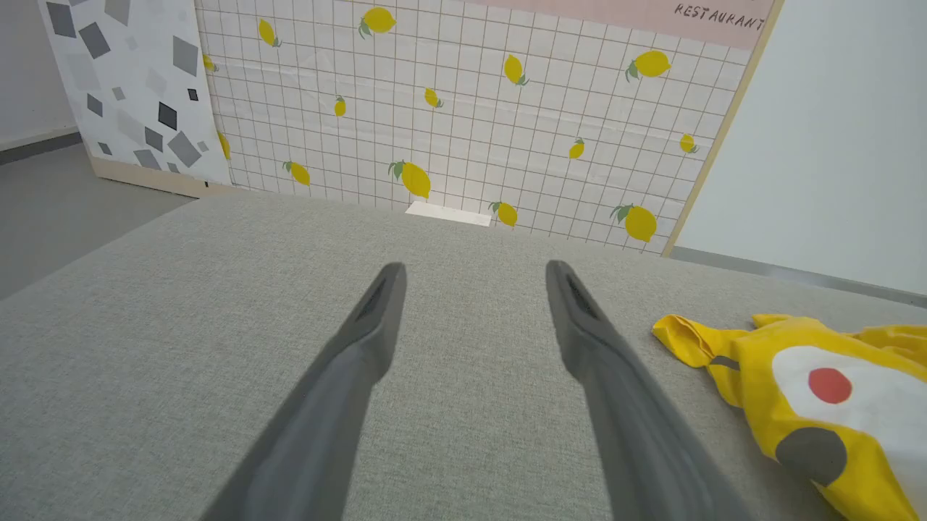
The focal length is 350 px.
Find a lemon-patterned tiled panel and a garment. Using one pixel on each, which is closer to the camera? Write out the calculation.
Lemon-patterned tiled panel: at (463, 108), depth ~ 82.9 cm
Garment: at (810, 383), depth ~ 19.2 cm
Compare the depths: 19.2 < 82.9
Closer: garment
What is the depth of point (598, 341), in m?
0.076
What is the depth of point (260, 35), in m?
0.821
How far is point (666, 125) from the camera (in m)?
0.774
